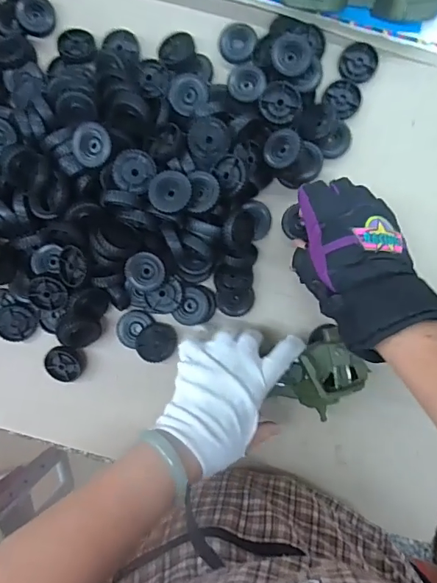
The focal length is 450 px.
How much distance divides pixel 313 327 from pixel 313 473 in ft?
0.569

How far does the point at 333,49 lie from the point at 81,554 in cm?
55.2

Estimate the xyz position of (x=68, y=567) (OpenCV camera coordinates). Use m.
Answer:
(-0.101, 0.185, 0.304)

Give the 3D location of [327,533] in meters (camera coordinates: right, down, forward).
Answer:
(0.096, 0.213, 0.400)

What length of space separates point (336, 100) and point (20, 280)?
41.4 cm

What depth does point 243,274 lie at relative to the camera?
50.1cm

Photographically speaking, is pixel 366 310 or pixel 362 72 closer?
pixel 366 310

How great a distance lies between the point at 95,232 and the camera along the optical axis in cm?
47.2

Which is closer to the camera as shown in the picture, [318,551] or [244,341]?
[318,551]

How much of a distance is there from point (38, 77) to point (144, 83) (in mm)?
129

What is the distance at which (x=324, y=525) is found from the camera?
407 mm

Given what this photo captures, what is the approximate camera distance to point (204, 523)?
0.388m

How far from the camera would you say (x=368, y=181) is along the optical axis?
1.703ft

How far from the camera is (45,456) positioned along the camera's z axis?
3.504 feet

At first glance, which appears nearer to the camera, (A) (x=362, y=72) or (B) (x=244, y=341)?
(B) (x=244, y=341)

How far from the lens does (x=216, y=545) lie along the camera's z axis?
36.2 centimetres

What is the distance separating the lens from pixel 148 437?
0.379 meters

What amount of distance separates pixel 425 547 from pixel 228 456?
11.45 inches

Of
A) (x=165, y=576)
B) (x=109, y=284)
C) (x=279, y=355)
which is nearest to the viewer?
(x=165, y=576)

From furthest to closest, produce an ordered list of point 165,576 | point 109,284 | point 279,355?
1. point 109,284
2. point 279,355
3. point 165,576

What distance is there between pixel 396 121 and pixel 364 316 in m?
0.264

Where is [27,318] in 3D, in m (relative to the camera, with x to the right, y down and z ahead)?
(-0.223, 0.031, 0.529)

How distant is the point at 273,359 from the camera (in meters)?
0.439
